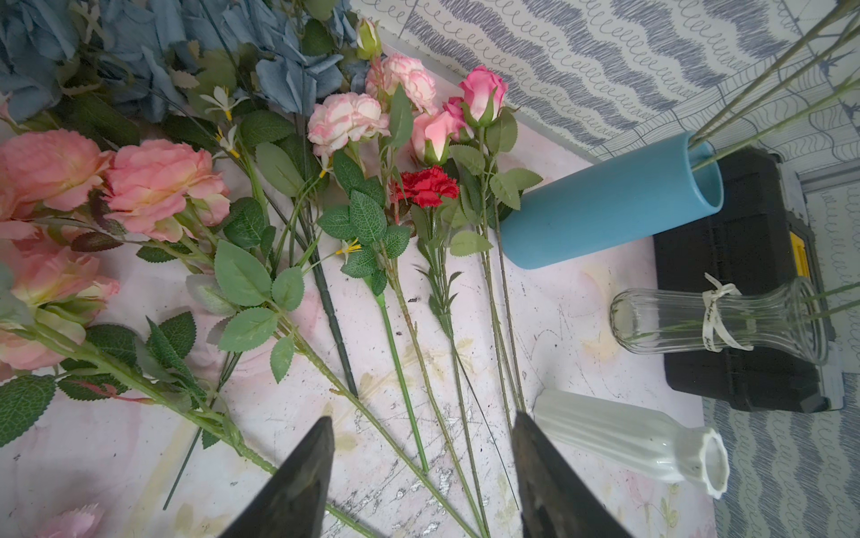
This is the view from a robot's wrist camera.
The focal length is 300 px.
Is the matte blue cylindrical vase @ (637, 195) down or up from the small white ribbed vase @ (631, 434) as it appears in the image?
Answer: up
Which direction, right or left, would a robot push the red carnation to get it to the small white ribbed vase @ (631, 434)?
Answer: right
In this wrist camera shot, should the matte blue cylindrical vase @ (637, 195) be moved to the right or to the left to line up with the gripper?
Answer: left
